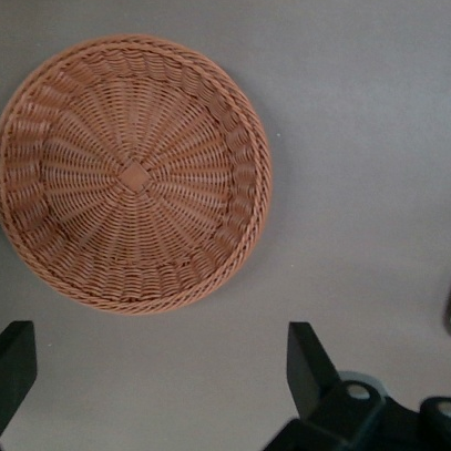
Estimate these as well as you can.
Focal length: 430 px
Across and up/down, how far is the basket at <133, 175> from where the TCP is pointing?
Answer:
Jog 5.7 centimeters to the left and 1.5 centimeters up.
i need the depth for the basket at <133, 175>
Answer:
The basket at <133, 175> sits about 48.5 centimeters away.
